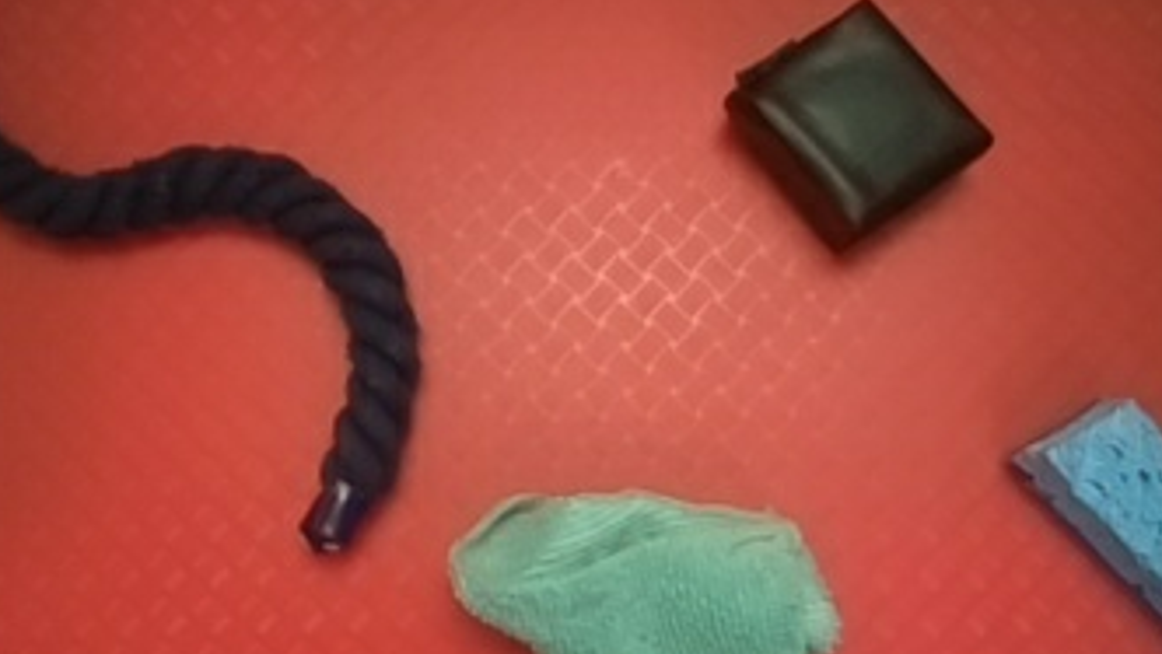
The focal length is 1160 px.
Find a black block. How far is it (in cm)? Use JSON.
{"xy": [855, 120], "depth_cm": 26.5}
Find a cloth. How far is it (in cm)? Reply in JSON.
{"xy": [649, 613], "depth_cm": 25.4}
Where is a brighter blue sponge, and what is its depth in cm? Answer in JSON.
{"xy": [1156, 522], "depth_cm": 26.6}
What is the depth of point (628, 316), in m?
0.28
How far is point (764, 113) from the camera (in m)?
0.27
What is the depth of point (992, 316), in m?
0.29
